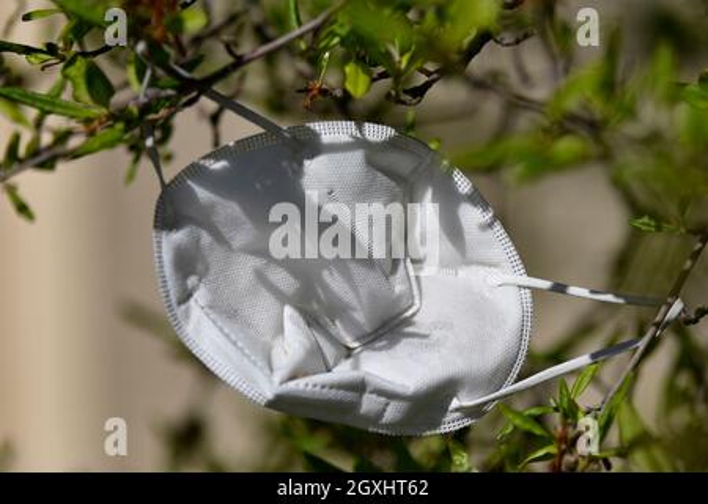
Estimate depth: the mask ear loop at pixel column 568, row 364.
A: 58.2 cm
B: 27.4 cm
A: 58.2 cm
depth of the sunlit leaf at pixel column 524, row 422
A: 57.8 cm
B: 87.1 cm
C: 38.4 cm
A: 57.8 cm
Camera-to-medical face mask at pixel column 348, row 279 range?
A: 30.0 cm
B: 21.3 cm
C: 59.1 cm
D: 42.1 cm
C: 59.1 cm
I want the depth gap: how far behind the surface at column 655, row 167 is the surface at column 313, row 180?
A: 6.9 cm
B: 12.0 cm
B: 12.0 cm
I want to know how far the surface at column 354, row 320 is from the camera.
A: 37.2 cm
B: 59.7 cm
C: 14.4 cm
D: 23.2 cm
B: 59.7 cm
